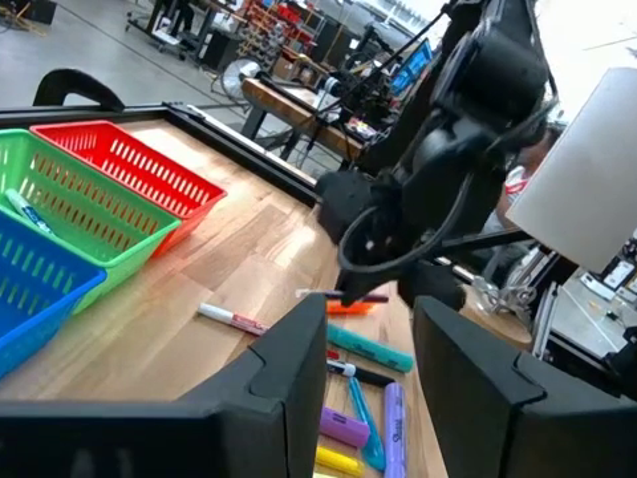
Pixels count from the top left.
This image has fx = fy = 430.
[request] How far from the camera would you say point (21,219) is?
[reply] 267mm
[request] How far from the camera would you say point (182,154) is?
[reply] 674mm
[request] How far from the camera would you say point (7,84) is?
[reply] 2636mm
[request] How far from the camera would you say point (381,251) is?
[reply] 360mm
